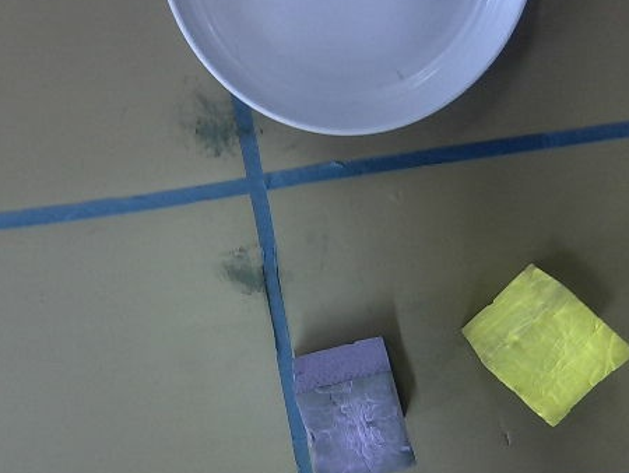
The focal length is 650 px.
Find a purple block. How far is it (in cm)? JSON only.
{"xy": [354, 423], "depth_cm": 37.0}
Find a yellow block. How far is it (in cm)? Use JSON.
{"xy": [547, 344], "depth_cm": 35.9}
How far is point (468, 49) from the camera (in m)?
0.362
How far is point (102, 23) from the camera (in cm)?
36.9
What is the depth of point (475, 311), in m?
0.415
